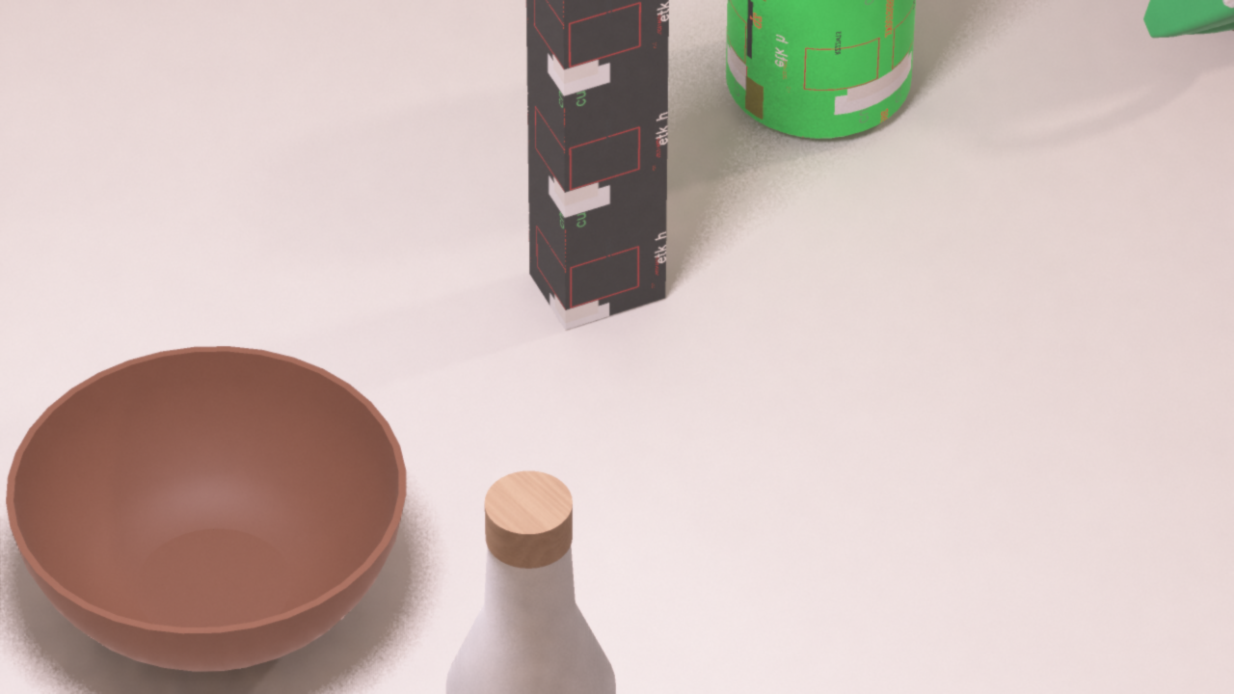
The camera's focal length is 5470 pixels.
Input: Range to the surface at (1150,274), in feet?
Output: about 7.5 feet
Input: camera to the surface at (1034,141) distance pls
Answer in feet.
Output: about 7.7 feet
Input: How far apart, point to point, are the surface at (611,173) and the bowl at (207,505), in feet?
Output: about 0.7 feet
Input: For the log: distance between the surface at (1150,274) and the surface at (606,138), in feet?
Output: about 0.8 feet
